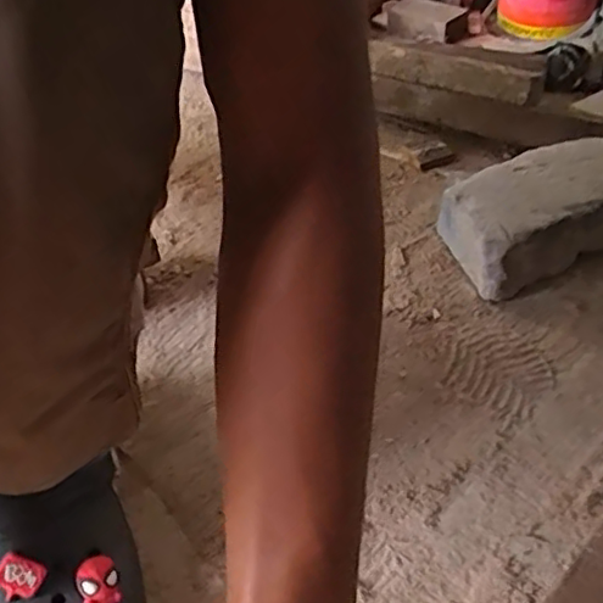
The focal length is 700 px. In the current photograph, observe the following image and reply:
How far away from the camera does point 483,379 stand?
57.1 cm

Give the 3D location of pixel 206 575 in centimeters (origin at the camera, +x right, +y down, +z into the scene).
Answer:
(-6.3, 18.3, 47.3)

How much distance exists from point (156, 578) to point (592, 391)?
36.0cm

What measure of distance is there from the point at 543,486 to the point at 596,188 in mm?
296

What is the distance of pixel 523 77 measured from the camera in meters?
0.759

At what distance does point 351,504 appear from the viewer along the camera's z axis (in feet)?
0.974

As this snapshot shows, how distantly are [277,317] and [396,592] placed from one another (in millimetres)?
265

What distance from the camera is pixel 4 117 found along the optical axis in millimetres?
193

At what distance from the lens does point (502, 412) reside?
546 millimetres

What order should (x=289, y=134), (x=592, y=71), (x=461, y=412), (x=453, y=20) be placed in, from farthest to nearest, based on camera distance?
(x=453, y=20), (x=592, y=71), (x=461, y=412), (x=289, y=134)

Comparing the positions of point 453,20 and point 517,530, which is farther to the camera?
point 453,20

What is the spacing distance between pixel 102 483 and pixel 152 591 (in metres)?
0.078

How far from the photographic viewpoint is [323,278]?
27.9 centimetres

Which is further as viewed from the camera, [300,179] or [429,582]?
[429,582]

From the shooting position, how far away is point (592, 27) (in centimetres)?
101.1

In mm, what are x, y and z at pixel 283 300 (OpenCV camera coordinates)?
(-7, -1, 273)

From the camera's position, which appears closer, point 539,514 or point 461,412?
point 539,514

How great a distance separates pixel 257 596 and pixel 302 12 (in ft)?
0.719

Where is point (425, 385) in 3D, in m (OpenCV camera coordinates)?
(0.102, 0.069, 0.569)

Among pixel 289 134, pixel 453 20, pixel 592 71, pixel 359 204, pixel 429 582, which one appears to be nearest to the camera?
pixel 289 134

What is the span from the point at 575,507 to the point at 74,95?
43.4 cm

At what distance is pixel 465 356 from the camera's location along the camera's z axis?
59.0 centimetres

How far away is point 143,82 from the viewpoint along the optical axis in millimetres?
206
